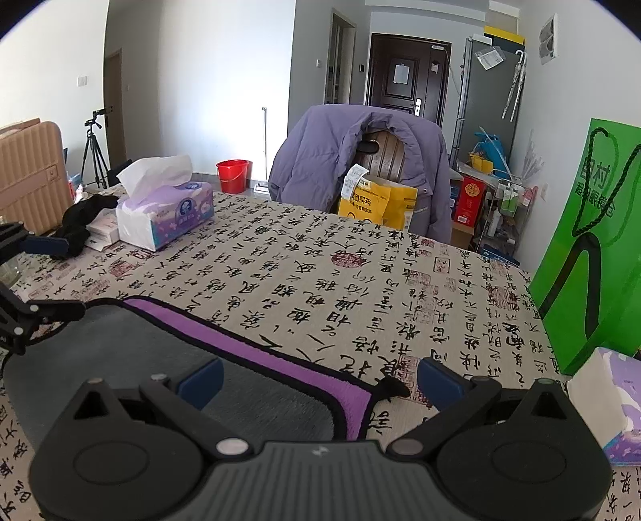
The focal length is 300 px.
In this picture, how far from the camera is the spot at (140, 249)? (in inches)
approx. 14.9 in
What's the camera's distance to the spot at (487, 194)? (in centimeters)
approx. 147.7 cm
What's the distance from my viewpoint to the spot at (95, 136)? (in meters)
approx. 1.666 m
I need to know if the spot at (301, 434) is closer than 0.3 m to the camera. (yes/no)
yes
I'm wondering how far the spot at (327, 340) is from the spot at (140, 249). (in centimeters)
approx. 31.1 cm
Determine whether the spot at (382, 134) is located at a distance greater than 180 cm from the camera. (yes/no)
no
